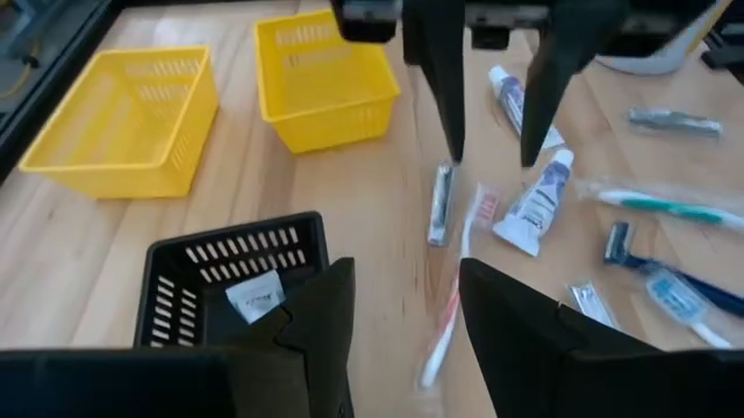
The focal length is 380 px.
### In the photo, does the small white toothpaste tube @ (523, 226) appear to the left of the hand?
no

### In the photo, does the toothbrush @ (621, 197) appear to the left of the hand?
no

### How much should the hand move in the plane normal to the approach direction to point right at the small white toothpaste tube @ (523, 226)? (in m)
0.102 metres right, 0.052 metres down

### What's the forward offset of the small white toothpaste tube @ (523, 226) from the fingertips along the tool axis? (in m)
roughly 0.167 metres

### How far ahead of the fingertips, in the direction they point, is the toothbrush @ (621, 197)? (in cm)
roughly 18.8 centimetres

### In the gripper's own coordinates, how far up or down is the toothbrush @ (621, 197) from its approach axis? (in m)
0.035 metres down

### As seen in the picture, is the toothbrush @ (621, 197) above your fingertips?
yes

